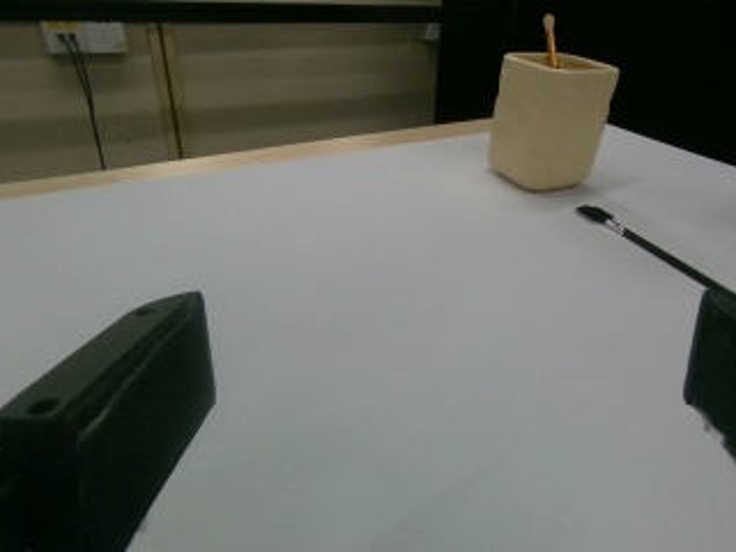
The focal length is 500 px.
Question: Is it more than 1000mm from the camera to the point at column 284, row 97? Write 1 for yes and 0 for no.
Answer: 1

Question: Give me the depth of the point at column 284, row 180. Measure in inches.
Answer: 18.0in.

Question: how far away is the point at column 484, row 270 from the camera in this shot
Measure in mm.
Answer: 343mm.

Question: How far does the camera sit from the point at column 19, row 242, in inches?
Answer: 13.7in.

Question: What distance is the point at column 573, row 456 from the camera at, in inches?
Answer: 8.5in.

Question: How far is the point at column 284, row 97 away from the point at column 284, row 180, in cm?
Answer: 130.1cm.

